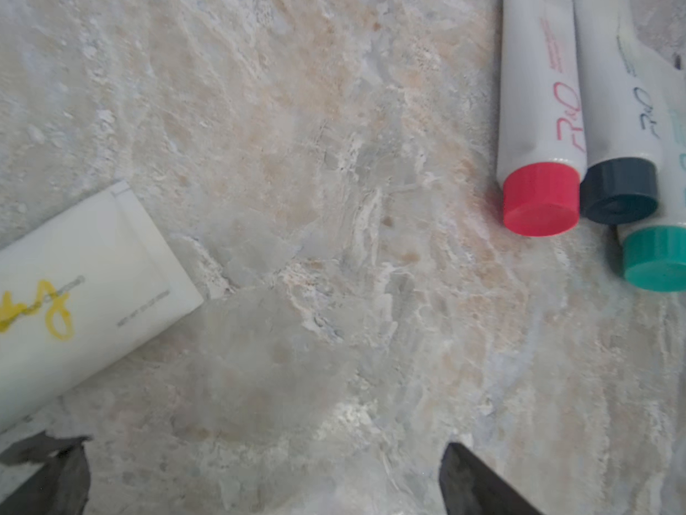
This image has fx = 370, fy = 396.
The point at (677, 352) is how far from the camera in cm? 23.3 centimetres
Not the pixel distance, the real one: how far is the point at (629, 513) from the point at (106, 59) in cm? 28.2 centimetres
Checking: how far is the point at (629, 513) from my camera right now in cm? 19.5 centimetres
